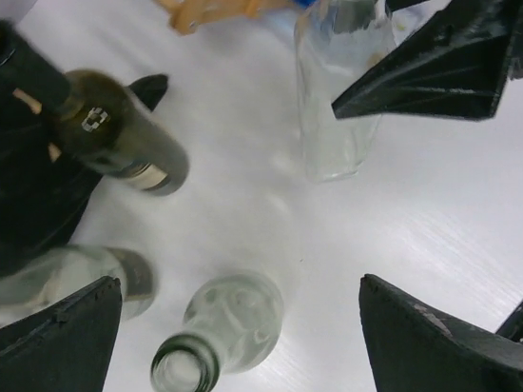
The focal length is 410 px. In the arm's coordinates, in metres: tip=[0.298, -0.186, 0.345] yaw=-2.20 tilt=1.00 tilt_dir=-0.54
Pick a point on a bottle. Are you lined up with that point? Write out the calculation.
Bottle: pixel (109, 133)
Going straight down, the gripper lands at: (281, 276)
Offset right in the picture ≈ -0.120 m
Offset up in the picture ≈ 0.112 m
Picture right, in the arm's axes = (cos(yaw), sin(yaw)) = (cos(-2.20), sin(-2.20)) = (-0.589, -0.808)
Picture up, in the arm's axes = (-sin(yaw), cos(yaw)) = (0.808, -0.589)
Move = offset right * picture right + offset up * picture up = -0.120 * (-0.589, -0.808) + 0.112 * (0.808, -0.589) = (0.161, 0.031) m
New position = tip + move = (0.298, -0.186) + (0.161, 0.031) = (0.459, -0.155) m
Length of the move = sqrt(0.161^2 + 0.031^2) = 0.164 m
Lined up (within 0.02 m)? 0.164 >= 0.02, so no
